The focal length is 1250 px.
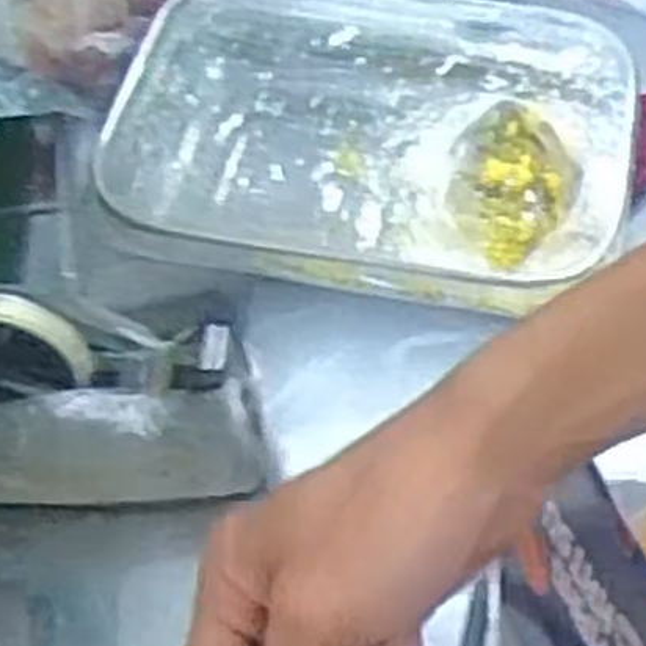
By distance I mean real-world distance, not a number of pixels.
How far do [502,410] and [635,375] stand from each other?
40mm

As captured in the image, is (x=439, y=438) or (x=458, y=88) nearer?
(x=439, y=438)

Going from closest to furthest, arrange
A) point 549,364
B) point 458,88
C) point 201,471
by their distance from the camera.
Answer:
1. point 549,364
2. point 201,471
3. point 458,88

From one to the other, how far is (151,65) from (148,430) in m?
0.255

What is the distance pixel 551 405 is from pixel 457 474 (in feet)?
0.111

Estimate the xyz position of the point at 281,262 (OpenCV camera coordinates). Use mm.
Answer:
(-22, -33, 682)

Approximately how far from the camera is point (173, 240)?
0.690m

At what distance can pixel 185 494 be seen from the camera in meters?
0.654

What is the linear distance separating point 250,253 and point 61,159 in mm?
233

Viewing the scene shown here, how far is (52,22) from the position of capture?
2.752 ft

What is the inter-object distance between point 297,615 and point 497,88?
477 mm

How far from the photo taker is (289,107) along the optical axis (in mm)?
761

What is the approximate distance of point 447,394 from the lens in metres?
0.367

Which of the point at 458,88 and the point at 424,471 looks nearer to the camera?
the point at 424,471

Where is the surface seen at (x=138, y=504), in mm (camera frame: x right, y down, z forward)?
(-93, 93, 663)

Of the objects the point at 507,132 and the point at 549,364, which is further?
the point at 507,132

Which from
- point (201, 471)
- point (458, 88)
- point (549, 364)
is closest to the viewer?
point (549, 364)

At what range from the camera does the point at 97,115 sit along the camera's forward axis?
2.814 feet

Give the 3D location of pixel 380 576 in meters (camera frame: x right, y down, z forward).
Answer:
(0.017, 0.072, 0.359)

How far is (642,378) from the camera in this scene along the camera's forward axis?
0.354 metres

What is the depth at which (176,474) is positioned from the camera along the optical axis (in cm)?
64.6

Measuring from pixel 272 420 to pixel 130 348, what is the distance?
81 millimetres

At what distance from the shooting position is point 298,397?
0.651m
